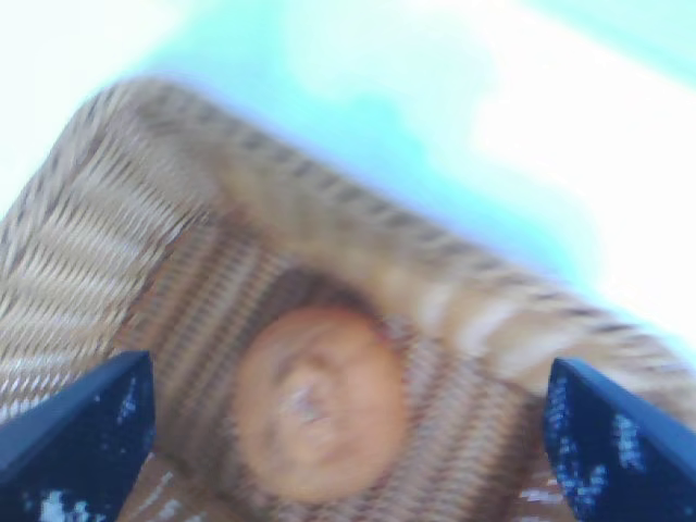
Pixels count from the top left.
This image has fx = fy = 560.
Operator: How far apart are pixel (x=647, y=206) and pixel (x=87, y=412) in real space, point to point in cm? Roughly is fine. Tell me briefly.
Robot: 29 centimetres or so.
Operator: For the log: distance between pixel (x=448, y=162) and pixel (x=485, y=176) in cm? Roughly is fine. Tell me briefly.
Robot: About 2 centimetres, straight-line.
Operator: What is the distance between the camera and pixel (x=87, y=412) in cm? Roughly is fine. Tell me briefly.
Robot: Somewhere near 9 centimetres.
Operator: What's the depth to pixel (x=666, y=270) in cm? Roughly is fine. Tell me briefly.
Robot: Around 29 centimetres.
